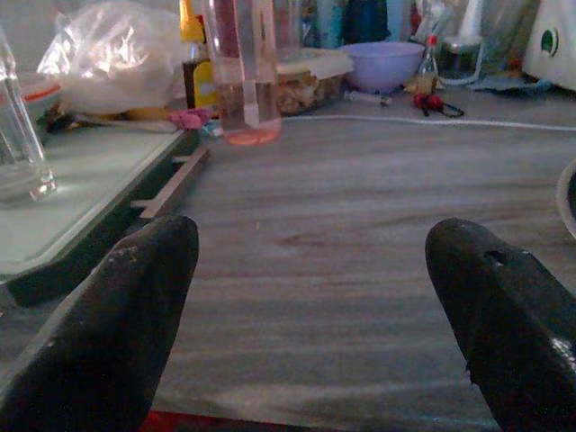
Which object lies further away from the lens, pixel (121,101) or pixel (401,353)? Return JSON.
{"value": "pixel (121,101)"}
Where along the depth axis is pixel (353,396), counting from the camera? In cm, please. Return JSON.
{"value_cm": 15.3}
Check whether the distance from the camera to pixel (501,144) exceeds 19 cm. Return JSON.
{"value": true}
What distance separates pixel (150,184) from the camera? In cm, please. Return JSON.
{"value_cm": 30.5}
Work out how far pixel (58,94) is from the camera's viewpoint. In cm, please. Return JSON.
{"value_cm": 41.1}
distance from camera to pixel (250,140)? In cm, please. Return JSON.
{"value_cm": 40.6}
